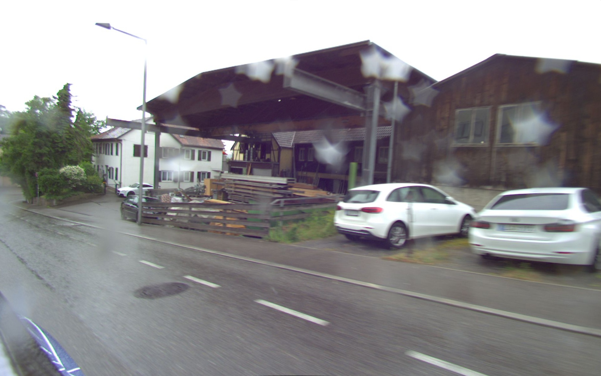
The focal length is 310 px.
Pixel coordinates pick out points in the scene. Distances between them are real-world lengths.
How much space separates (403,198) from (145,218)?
12.1 metres

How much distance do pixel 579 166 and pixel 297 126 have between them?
50.3ft

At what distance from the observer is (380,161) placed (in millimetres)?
23972

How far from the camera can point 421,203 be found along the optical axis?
25.6 feet

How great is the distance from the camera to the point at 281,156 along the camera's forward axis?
31978 millimetres

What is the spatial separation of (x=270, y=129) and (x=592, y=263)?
20.3m

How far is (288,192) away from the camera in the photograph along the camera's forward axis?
13533 mm

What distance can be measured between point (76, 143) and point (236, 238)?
3228cm

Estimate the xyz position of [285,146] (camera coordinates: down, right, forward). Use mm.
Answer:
(-4101, -1105, 32334)

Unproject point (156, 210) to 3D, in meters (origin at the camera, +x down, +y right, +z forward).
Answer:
(0.98, -5.93, 13.32)

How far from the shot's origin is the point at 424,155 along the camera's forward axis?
1147 cm

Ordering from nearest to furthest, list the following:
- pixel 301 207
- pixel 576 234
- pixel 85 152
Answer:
1. pixel 576 234
2. pixel 301 207
3. pixel 85 152

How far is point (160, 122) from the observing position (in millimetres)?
27138

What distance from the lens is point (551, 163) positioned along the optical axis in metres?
8.63

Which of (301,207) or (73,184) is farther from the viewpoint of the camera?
(73,184)

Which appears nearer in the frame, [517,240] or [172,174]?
[517,240]

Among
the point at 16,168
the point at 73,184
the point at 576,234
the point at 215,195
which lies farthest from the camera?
the point at 16,168

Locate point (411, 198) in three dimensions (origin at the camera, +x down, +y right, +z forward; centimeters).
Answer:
(28, 275, 740)

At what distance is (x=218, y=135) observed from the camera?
2891 cm

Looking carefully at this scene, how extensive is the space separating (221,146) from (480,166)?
34875mm

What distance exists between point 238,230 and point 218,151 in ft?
99.2

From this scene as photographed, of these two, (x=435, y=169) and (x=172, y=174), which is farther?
(x=172, y=174)

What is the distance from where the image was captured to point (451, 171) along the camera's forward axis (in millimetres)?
10729
